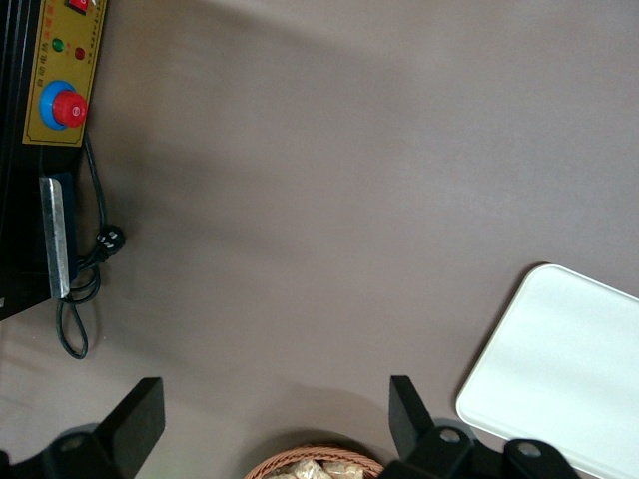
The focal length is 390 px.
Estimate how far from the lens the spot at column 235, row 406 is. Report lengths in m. 0.567 meters.
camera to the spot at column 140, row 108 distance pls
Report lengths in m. 0.483 meters.
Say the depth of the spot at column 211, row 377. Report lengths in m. 0.559 meters.
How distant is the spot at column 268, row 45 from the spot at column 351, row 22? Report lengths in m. 0.104 meters.
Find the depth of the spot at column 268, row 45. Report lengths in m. 0.466 meters.
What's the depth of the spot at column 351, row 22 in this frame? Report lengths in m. 0.456 meters.
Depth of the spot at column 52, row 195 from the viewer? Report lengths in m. 0.427 meters.
